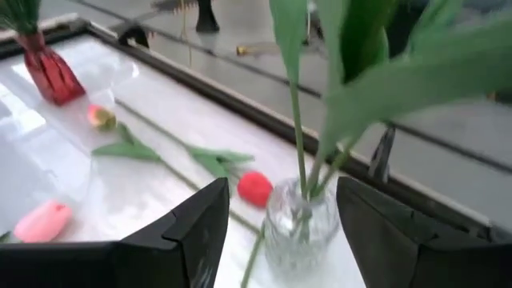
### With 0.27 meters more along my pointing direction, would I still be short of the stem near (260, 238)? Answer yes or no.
no

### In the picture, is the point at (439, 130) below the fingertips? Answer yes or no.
no

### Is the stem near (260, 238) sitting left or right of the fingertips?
left

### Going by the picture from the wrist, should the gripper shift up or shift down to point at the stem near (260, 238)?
down

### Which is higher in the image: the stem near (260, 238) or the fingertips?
the fingertips

